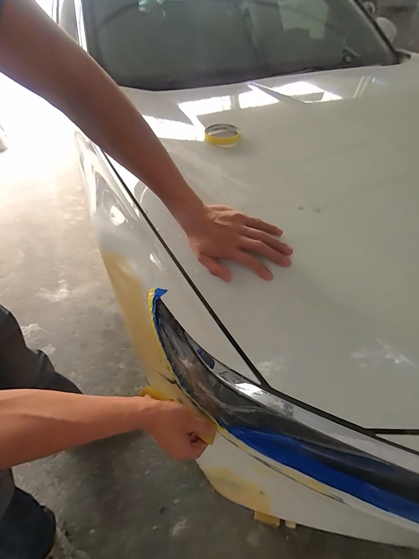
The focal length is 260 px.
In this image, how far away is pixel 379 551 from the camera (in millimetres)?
760

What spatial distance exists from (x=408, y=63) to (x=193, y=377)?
5.399ft

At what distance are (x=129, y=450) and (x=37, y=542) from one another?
335 mm

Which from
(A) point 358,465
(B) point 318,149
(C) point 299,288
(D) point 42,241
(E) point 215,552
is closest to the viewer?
(C) point 299,288

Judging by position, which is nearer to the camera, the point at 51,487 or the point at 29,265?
the point at 51,487

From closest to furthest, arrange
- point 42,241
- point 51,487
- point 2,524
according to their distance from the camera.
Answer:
point 2,524 → point 51,487 → point 42,241

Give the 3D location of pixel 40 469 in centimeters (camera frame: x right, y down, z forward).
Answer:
(-59.2, 66.5, 90.8)

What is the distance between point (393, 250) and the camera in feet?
5.692

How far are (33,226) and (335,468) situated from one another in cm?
239.1

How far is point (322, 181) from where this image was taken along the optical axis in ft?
4.557

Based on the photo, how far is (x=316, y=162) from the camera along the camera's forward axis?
1317mm

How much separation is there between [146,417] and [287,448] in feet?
0.785

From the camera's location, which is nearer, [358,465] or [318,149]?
[358,465]

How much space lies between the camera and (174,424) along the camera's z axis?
1.288ft

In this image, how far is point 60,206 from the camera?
88.13 inches

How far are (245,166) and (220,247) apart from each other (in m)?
0.233

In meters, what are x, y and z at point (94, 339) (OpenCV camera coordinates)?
(-0.576, 0.298, 1.296)

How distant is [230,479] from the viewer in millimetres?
495

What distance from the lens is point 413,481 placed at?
42.3 cm

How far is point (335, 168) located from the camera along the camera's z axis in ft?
4.441

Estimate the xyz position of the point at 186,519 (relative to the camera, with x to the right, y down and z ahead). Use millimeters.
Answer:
(-72, 764, 826)

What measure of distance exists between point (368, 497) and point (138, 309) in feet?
1.846
